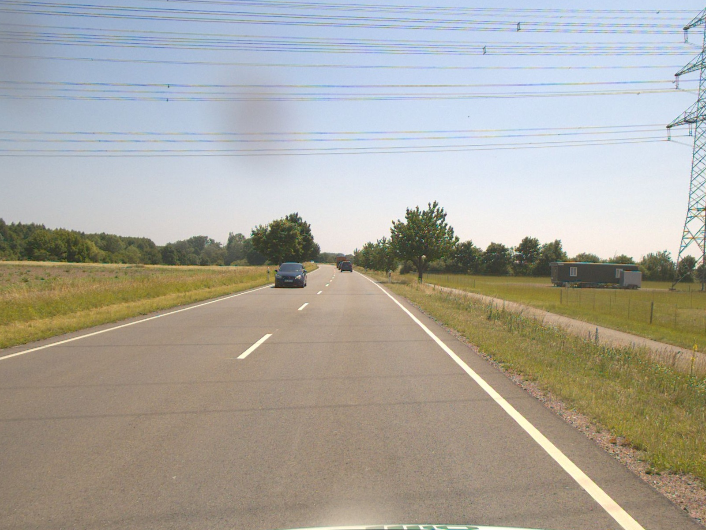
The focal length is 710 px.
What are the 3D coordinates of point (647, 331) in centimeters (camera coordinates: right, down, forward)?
(1159, 251, 2753)

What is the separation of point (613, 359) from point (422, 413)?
545 centimetres

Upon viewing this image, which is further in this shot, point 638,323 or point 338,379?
point 638,323

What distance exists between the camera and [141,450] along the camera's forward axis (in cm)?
587

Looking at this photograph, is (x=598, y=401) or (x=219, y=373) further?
(x=219, y=373)

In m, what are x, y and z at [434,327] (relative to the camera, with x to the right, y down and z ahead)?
(1.97, 1.44, 17.17)

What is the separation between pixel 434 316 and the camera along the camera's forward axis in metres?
20.5

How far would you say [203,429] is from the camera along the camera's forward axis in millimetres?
6628

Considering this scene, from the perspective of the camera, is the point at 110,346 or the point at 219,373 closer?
the point at 219,373

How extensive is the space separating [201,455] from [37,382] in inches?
173

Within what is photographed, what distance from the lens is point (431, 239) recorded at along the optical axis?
5694 centimetres

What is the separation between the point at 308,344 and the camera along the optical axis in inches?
532

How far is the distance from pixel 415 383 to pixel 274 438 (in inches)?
127

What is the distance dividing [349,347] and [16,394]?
6164 mm

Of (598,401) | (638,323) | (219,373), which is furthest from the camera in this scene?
(638,323)

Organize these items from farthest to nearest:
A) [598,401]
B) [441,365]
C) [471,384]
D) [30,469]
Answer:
1. [441,365]
2. [471,384]
3. [598,401]
4. [30,469]

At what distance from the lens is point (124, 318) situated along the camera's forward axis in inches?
751

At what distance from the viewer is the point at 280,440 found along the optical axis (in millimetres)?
6197

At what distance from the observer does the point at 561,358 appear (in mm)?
12256

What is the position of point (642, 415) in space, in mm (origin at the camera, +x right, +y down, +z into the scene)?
(3127, 1552, 7566)

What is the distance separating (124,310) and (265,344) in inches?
365

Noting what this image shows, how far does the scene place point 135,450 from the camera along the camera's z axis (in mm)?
5885

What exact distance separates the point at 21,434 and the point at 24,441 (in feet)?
0.64
